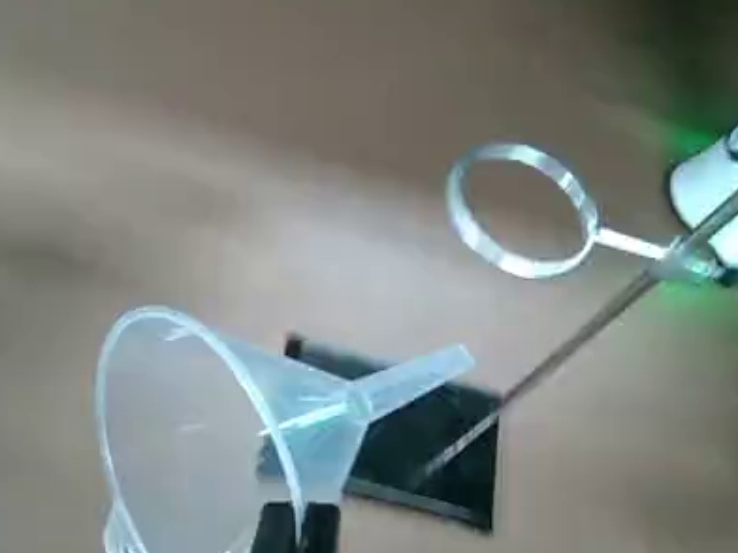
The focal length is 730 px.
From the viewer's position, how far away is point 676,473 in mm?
721

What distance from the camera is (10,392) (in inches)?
22.54

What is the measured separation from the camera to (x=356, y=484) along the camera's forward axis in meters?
0.61

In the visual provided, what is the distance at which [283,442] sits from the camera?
0.16 metres

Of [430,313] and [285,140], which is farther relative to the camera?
[285,140]

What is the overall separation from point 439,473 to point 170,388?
1.488 ft

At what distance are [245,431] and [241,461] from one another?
0.01 metres

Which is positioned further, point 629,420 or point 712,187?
point 712,187

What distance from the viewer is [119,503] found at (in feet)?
0.74

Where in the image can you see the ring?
(524, 211)

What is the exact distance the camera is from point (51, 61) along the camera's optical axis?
0.76m

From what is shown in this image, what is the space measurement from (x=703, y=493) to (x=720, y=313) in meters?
0.23

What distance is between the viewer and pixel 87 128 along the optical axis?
72.6cm

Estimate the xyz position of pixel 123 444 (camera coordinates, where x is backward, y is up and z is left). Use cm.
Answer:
(-22.1, -5.2, 7.6)

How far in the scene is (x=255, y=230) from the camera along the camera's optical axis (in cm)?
72.3

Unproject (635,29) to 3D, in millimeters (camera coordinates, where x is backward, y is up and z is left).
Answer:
(-1107, 366, -393)

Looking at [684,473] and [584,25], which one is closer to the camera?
[684,473]

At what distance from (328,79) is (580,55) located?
388 mm
